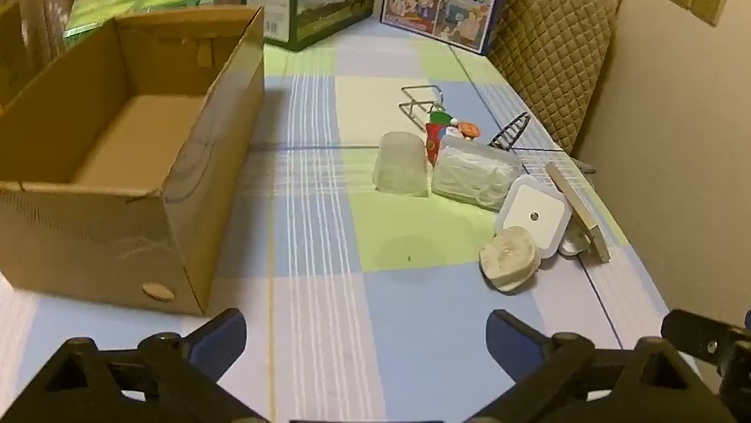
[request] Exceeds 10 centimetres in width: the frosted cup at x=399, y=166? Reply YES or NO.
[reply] NO.
